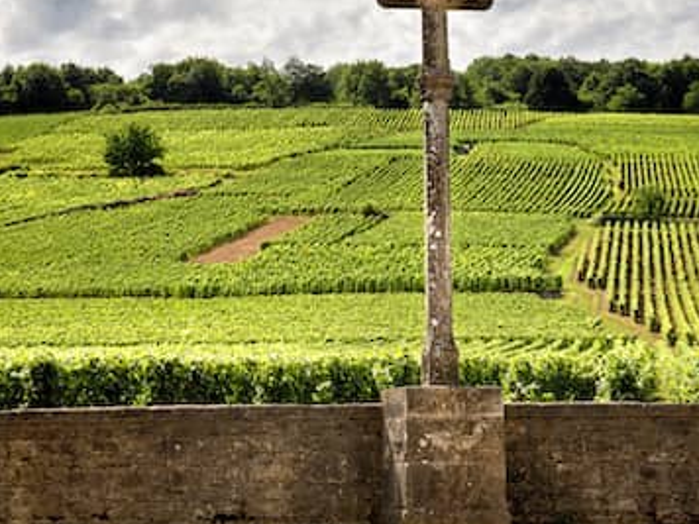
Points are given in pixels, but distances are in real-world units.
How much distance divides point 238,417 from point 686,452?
493 cm

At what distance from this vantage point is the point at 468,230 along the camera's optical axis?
64621 millimetres

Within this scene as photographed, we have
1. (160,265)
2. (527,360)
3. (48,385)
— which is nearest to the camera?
(48,385)

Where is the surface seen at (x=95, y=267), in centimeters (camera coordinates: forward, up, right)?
(5684, -33, -1417)

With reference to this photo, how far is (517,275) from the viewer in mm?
53359

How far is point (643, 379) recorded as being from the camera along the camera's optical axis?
27.7m

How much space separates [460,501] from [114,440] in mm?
3643

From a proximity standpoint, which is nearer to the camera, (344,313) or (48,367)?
(48,367)

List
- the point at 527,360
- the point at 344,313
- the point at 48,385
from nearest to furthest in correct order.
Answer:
the point at 48,385 < the point at 527,360 < the point at 344,313

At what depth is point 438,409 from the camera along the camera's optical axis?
10.9 metres

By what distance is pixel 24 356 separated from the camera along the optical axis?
76.0 ft

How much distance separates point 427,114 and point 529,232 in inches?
2090

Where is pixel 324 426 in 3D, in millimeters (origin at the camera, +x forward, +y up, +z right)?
(11209, -1769, -271)

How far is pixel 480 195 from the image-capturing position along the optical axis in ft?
249

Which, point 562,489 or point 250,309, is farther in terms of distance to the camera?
point 250,309

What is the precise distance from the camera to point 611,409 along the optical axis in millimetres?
11562

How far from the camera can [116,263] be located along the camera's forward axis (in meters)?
57.5

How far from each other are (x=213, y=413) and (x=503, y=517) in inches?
126

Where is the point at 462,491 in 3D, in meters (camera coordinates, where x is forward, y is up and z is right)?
(10.83, -2.36, 1.15)

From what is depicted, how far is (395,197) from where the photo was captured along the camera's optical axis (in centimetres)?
7378

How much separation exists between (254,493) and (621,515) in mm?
4004

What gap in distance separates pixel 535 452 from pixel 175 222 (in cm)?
5758

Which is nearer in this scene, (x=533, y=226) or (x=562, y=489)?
(x=562, y=489)
